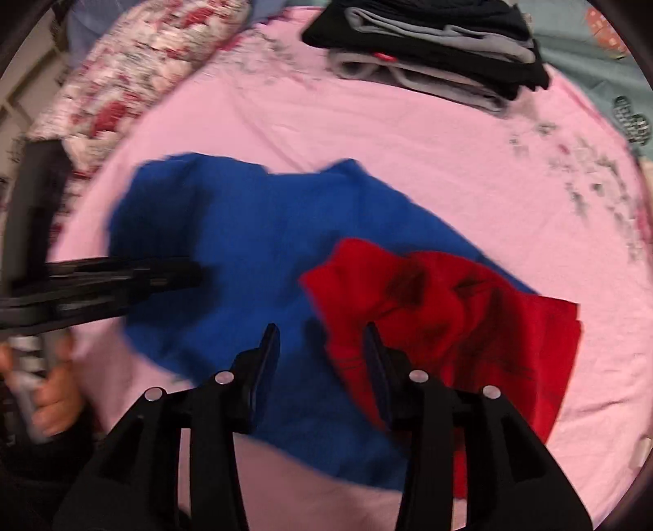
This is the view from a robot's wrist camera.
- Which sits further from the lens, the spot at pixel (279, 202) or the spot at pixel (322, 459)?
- the spot at pixel (279, 202)
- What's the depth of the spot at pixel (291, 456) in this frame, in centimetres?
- around 12.4 centimeters
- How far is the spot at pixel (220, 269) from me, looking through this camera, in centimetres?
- around 17.1 centimeters
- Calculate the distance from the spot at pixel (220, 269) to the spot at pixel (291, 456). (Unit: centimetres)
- around 13.8 centimeters
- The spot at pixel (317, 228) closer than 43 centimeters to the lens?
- yes
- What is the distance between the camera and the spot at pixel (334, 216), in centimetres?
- around 17.5 centimeters
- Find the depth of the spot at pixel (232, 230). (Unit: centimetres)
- around 17.7 centimeters
